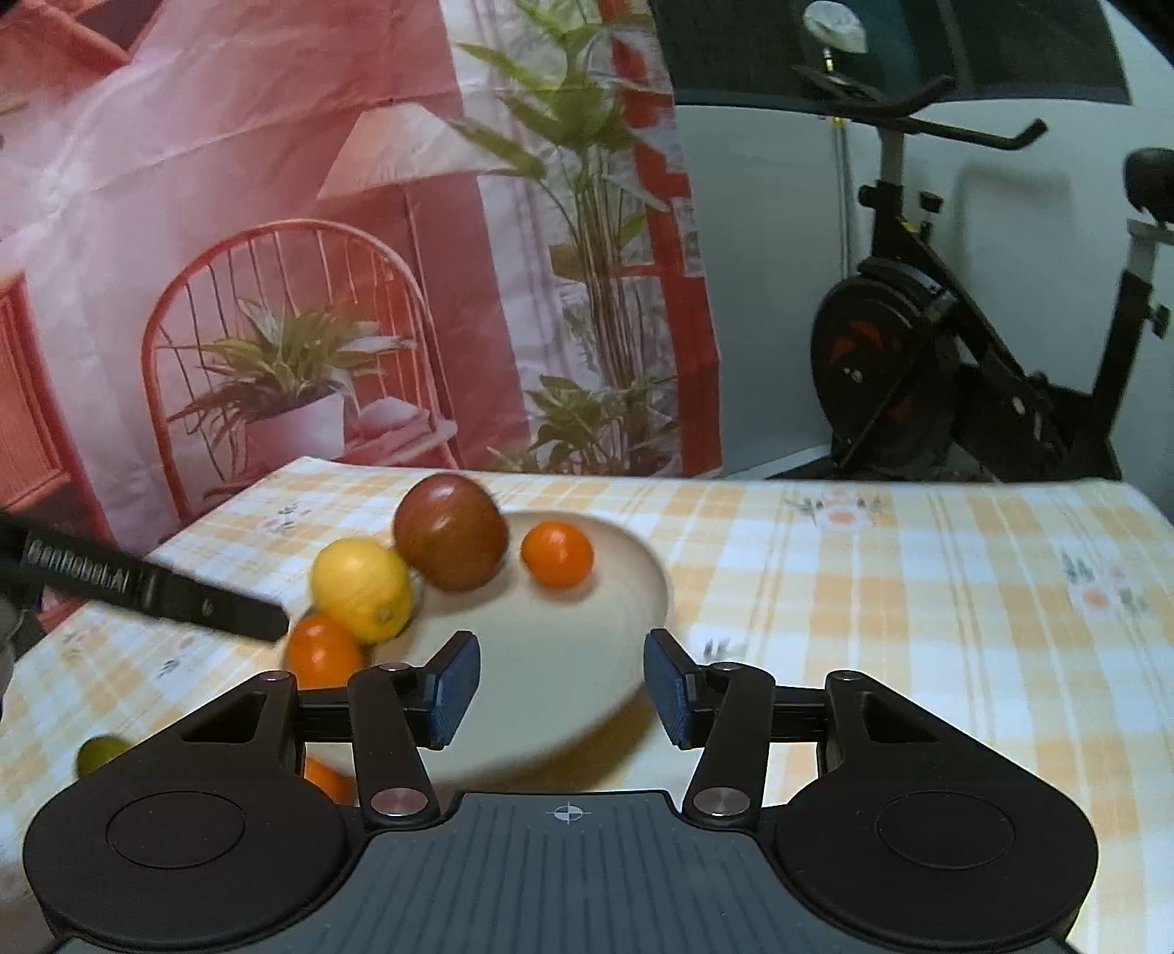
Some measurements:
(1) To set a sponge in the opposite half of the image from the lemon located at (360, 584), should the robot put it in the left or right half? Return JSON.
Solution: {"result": "right"}
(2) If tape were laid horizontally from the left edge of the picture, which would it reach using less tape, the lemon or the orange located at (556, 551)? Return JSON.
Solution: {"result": "the lemon"}
